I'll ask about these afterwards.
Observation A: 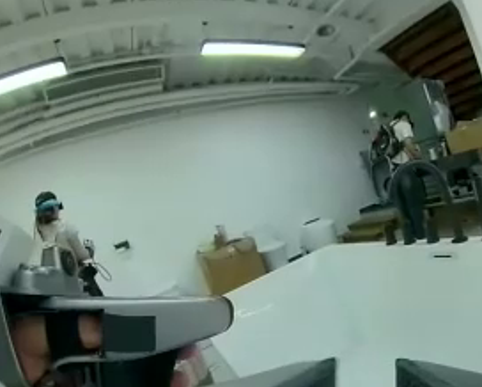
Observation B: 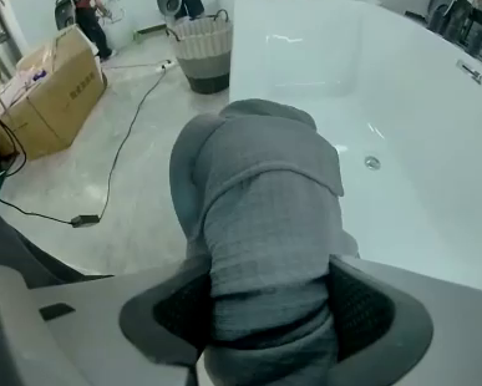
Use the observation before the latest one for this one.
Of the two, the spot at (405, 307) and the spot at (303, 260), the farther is the spot at (303, 260).
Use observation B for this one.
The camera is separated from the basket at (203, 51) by 0.9m.
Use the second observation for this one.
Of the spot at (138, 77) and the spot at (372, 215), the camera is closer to the spot at (372, 215).
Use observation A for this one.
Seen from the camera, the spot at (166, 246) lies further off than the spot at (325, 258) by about 2.3m.
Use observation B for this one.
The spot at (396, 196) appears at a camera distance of 0.6m.
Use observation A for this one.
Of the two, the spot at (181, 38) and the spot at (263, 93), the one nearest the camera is the spot at (181, 38).
